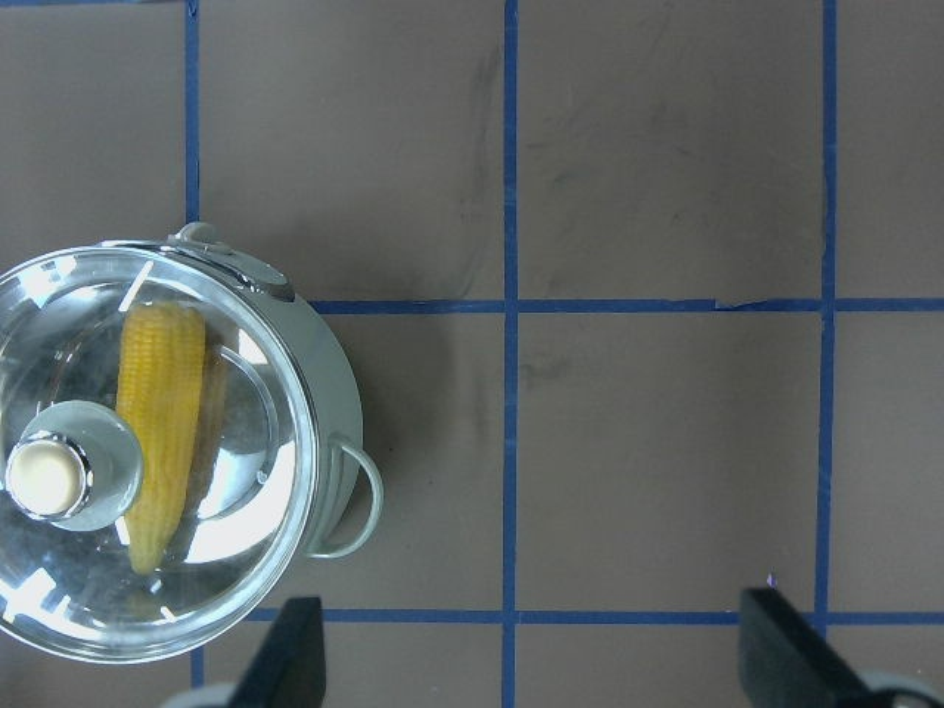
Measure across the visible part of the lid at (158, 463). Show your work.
True span ≈ 24.1 cm
Edge pixels: (158, 250), (158, 657)
Apparent span = 657 - 250 = 407 px
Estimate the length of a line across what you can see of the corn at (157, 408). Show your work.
True span ≈ 16.8 cm
Edge pixels: (145, 574), (166, 302)
Apparent span = sqrt((166 - 145)^2 + (574 - 302)^2) = 273 px
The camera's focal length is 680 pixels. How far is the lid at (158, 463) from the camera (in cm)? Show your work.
Distance from the camera = focal length * true span / apparent span = 680 * 24.1 / 407 = 40.3 cm
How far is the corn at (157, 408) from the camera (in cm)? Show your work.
Distance from the camera = focal length * true span / apparent span = 680 * 16.8 / 273 = 41.8 cm
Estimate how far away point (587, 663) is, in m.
0.524
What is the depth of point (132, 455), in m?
0.372
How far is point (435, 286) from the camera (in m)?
0.517
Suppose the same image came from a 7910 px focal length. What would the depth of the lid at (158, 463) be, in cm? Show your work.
Distance from the camera = focal length * true span / apparent span = 7910 * 24.1 / 407 = 468.4 cm
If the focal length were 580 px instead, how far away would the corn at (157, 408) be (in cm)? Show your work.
Distance from the camera = focal length * true span / apparent span = 580 * 16.8 / 273 = 35.7 cm
